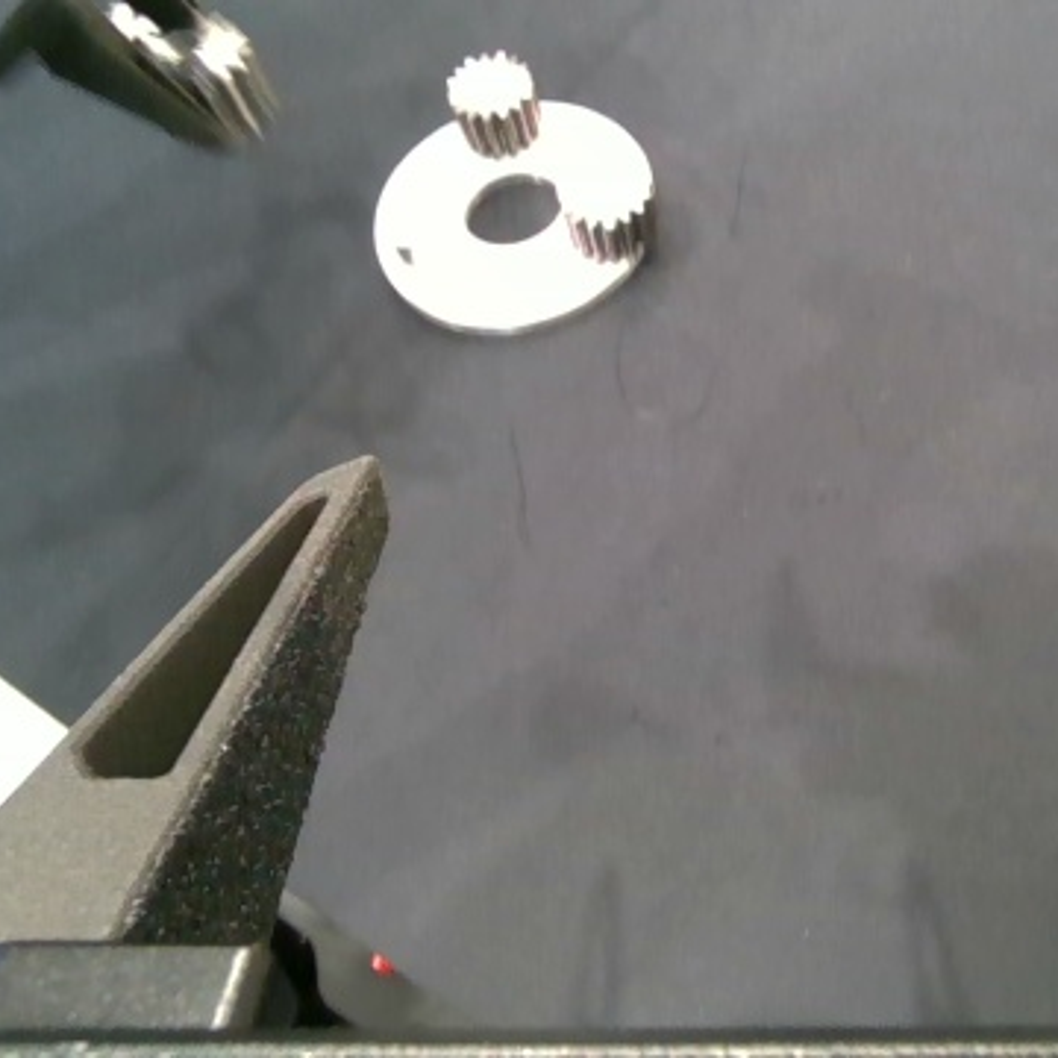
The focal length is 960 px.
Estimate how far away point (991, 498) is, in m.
0.378
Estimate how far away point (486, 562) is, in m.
0.390
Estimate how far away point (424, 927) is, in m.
0.334
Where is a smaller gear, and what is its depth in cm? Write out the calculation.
Location: (492, 83)
Opposite edges: (456, 115), (536, 95)
Size in pixels = √((536 − 456)² + (115 − 95)²) = 82 px
Physical size ≈ 3.9 cm
Distance = focal length × physical size / size in pixels = 960 × 3.9 / 82 = 45.7 cm
